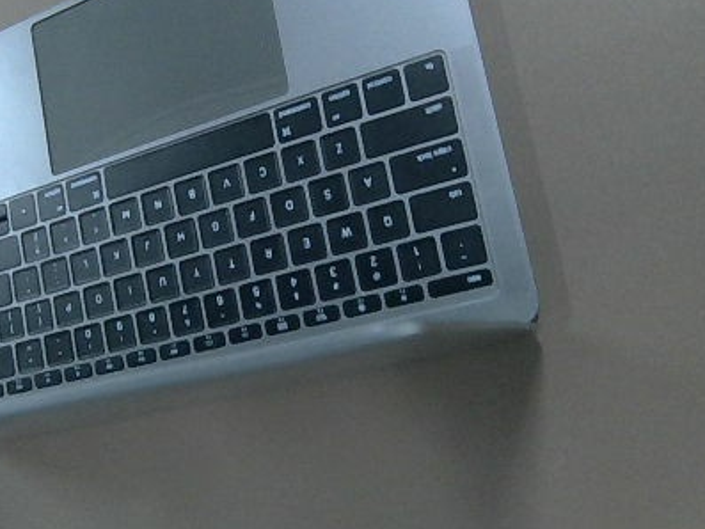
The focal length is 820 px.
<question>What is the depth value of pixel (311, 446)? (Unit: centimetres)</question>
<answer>Approx. 36.7 cm</answer>
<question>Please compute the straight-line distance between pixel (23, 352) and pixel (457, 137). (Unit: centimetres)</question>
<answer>Approx. 24.3 cm</answer>
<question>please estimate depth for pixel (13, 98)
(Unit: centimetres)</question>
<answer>Approx. 42.8 cm</answer>
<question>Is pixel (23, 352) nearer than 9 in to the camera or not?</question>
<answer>No</answer>
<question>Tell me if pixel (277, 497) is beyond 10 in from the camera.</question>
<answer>Yes</answer>
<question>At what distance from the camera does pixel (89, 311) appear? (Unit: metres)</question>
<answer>Approx. 0.400 m</answer>
